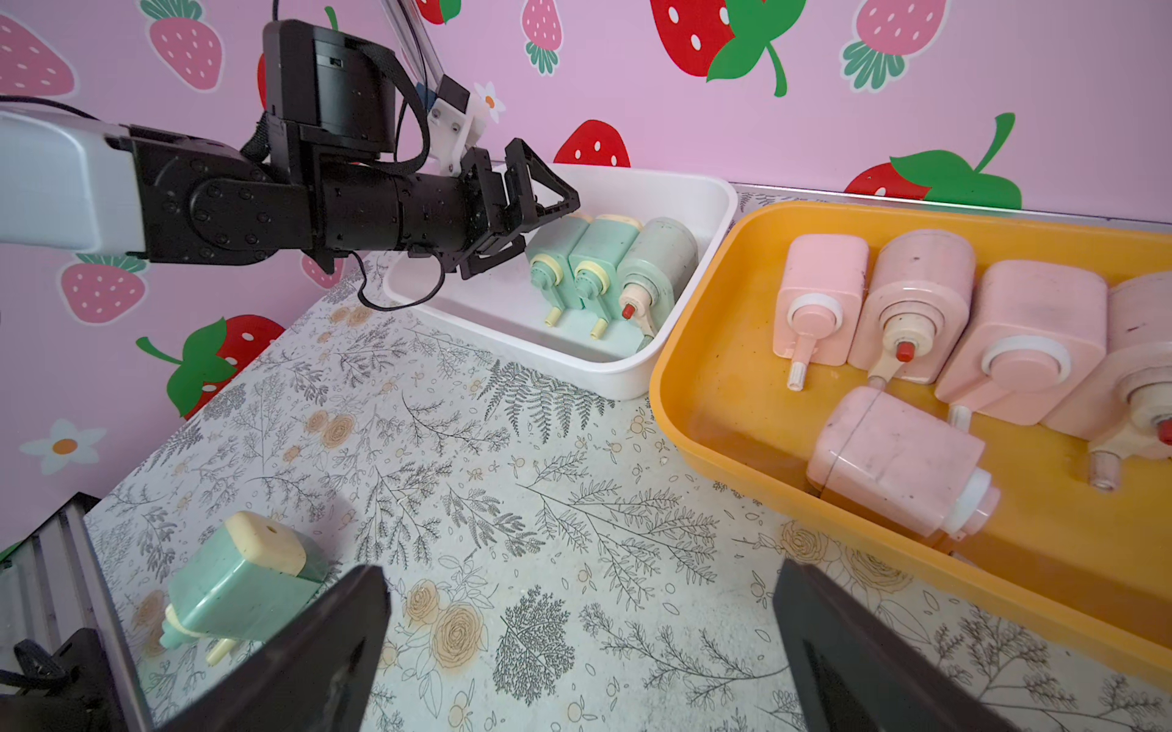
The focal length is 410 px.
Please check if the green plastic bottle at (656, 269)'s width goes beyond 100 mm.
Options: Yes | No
No
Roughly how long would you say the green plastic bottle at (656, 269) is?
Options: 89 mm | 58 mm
89 mm
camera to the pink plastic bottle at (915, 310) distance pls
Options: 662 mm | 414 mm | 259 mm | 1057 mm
259 mm
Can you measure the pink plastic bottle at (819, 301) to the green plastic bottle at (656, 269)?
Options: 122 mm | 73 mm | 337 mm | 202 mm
122 mm
